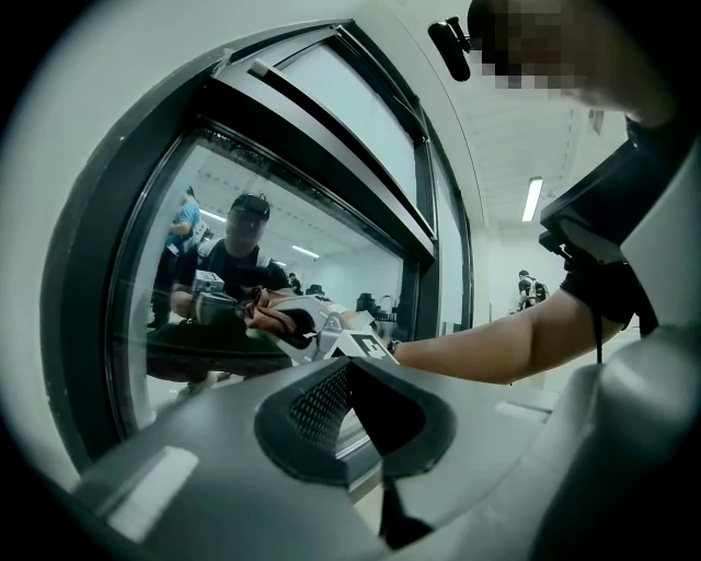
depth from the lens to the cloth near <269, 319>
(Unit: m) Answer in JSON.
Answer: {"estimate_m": 0.213}
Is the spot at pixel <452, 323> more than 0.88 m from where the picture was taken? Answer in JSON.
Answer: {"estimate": true}
